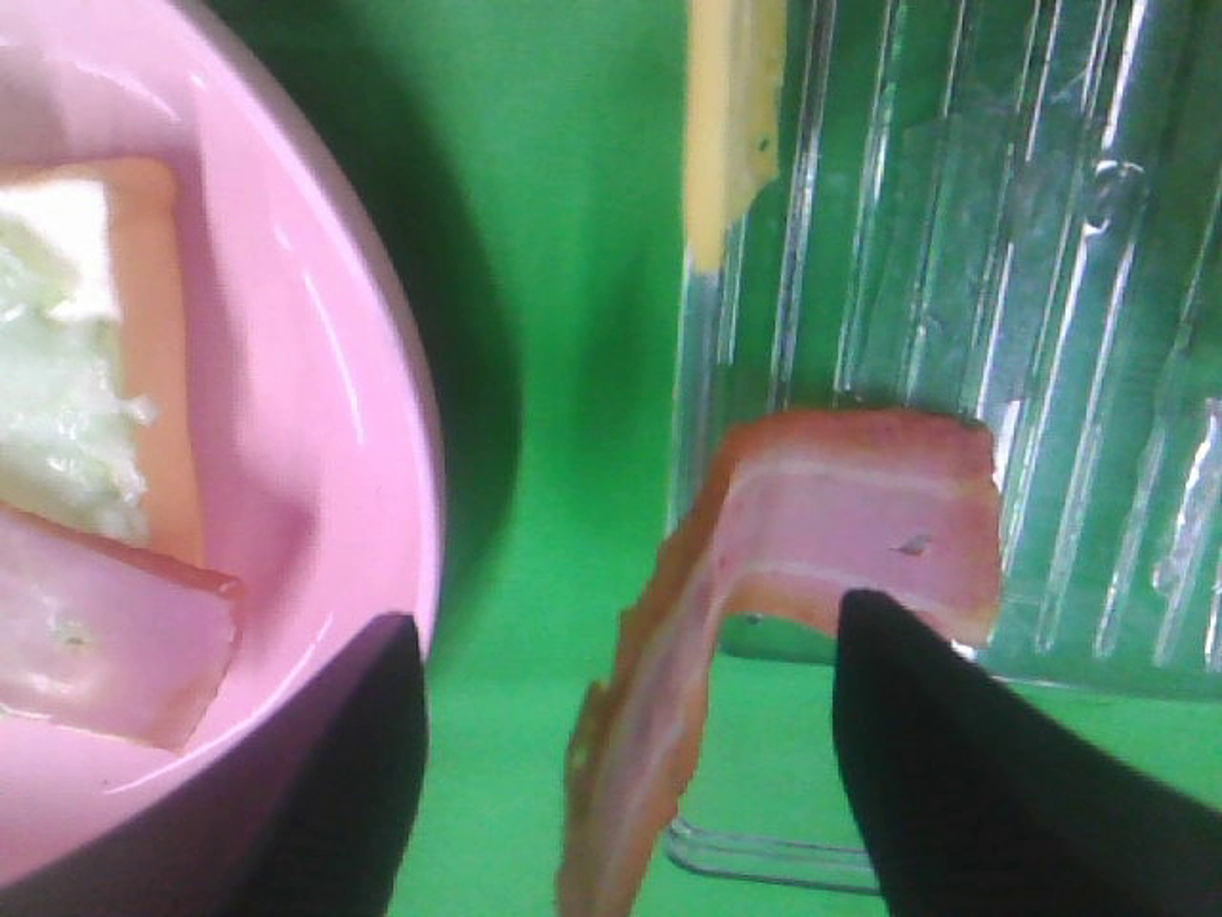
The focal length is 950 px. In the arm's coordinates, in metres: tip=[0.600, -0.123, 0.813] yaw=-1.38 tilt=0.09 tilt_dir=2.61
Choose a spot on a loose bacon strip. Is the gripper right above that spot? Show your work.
Loose bacon strip: pixel (858, 516)
Spot straight below the gripper: (611, 671)
Gap right in the picture ≈ 0.044 m
Gap up in the picture ≈ -0.010 m, after correcting for the viewing angle (in raw pixels, the point is above the landing spot)
Picture right, in the arm's axes = (cos(yaw), sin(yaw)) = (cos(-1.38), sin(-1.38)) = (0.190, -0.982)
Picture up, in the arm's axes = (-sin(yaw), cos(yaw)) = (0.982, 0.190)
Move = gap right * picture right + gap up * picture up = 0.044 * (0.190, -0.982) + (-0.010) * (0.982, 0.190) = (-0.001, -0.045) m
Target = tip + move = (0.600, -0.123) + (-0.001, -0.045) = (0.599, -0.168) m
Length of the move = sqrt((-0.001)^2 + (-0.045)^2) = 0.045 m
Lined up (within 0.02 m)? 0.045 >= 0.02, so no
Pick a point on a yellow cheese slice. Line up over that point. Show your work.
Yellow cheese slice: pixel (736, 117)
Spot straight below the gripper: (611, 671)
Gap right in the picture ≈ 0.010 m
Gap up in the picture ≈ 0.067 m
Picture right, in the arm's axes = (cos(yaw), sin(yaw)) = (cos(-1.38), sin(-1.38)) = (0.190, -0.982)
Picture up, in the arm's axes = (-sin(yaw), cos(yaw)) = (0.982, 0.190)
Move = gap right * picture right + gap up * picture up = 0.010 * (0.190, -0.982) + 0.067 * (0.982, 0.190) = (0.068, 0.003) m
Target = tip + move = (0.600, -0.123) + (0.068, 0.003) = (0.668, -0.120) m
Length of the move = sqrt(0.068^2 + 0.003^2) = 0.068 m
Lined up before the move (within 0.02 m)? 0.068 >= 0.02, so no
